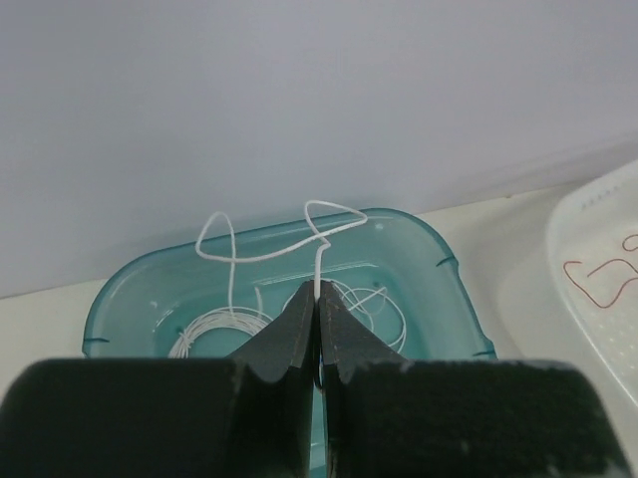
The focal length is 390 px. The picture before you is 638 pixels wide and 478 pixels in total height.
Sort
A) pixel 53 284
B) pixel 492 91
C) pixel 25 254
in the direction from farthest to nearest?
pixel 53 284
pixel 25 254
pixel 492 91

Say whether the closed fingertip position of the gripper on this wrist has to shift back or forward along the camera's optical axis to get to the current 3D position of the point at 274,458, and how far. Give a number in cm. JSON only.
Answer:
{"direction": "back", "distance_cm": 9.6}

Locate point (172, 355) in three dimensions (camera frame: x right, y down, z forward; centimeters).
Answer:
(-15.5, 11.5, 40.9)

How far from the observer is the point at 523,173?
48.4 centimetres

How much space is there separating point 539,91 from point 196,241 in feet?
1.133

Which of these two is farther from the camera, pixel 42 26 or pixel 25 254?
pixel 25 254

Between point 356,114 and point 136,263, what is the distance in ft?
0.814

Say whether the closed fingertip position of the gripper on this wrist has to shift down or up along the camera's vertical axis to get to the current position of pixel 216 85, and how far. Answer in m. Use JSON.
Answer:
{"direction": "up", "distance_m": 0.117}

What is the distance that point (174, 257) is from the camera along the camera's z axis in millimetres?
392

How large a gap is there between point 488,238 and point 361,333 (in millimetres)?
469

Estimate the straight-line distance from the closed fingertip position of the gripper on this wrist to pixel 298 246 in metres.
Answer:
0.274

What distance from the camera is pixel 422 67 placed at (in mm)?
274

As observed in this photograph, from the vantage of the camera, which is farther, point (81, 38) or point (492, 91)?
point (492, 91)

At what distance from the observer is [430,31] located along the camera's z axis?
0.247m

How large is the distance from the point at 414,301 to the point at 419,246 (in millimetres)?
65

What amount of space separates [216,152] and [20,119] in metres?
0.121

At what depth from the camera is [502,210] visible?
1.739 feet

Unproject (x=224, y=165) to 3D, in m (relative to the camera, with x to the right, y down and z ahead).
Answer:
(-0.078, -0.064, 0.317)

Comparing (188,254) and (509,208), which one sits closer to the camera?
(188,254)

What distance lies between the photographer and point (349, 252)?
0.458 m

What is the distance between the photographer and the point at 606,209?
17.52 inches

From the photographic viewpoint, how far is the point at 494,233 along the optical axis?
515 mm

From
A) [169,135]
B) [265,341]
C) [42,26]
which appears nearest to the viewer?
[265,341]

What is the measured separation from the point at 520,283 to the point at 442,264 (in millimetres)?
143

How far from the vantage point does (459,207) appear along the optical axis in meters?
0.528

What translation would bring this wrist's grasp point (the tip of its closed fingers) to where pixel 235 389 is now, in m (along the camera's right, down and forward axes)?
(-0.005, -0.005, -0.117)

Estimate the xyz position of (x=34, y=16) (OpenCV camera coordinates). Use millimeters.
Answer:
(-133, -106, 180)
